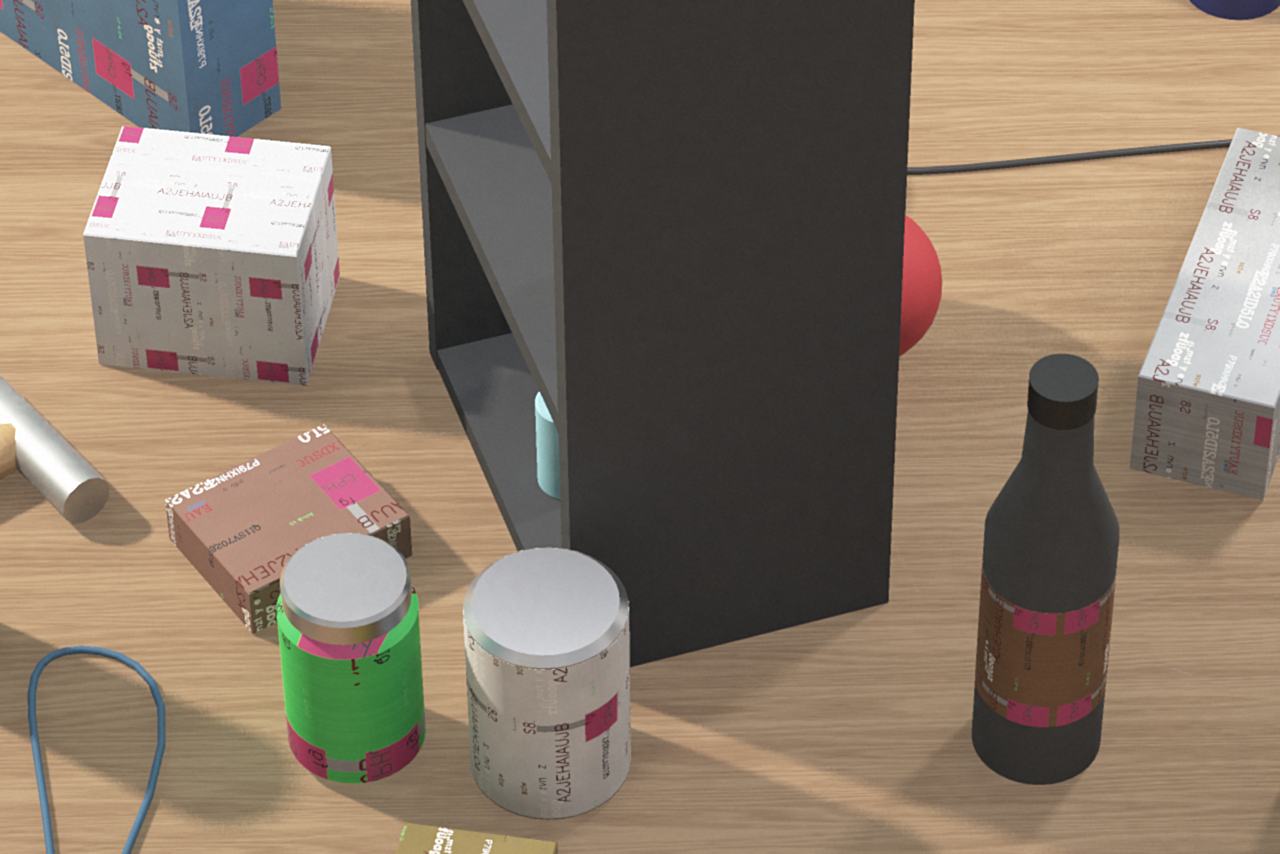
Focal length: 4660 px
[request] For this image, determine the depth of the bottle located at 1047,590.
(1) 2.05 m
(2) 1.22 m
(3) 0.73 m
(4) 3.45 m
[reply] (1)
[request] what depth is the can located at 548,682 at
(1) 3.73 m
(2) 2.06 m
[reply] (2)
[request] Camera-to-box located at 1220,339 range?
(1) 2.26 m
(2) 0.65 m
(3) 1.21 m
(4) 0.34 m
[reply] (1)
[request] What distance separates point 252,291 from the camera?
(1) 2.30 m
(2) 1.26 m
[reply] (1)
